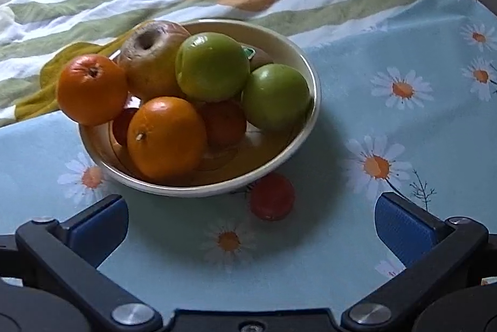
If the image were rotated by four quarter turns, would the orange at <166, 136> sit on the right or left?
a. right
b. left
b
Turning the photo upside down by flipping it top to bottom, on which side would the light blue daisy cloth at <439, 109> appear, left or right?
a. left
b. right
b
